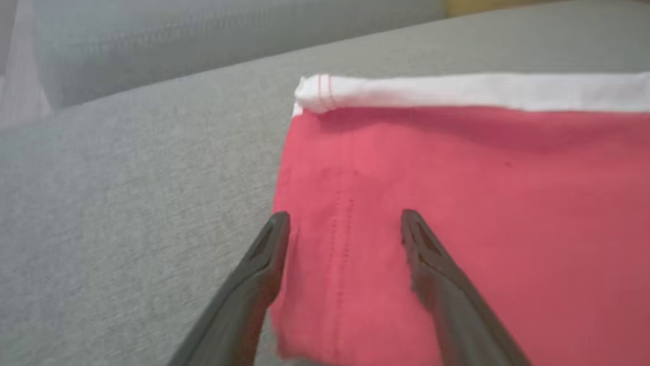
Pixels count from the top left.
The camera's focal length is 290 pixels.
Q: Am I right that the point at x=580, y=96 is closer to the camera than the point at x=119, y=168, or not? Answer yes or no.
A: Yes
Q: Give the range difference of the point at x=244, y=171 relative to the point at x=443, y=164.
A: Approx. 2.1 cm
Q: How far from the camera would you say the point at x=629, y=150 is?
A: Approx. 12.3 cm
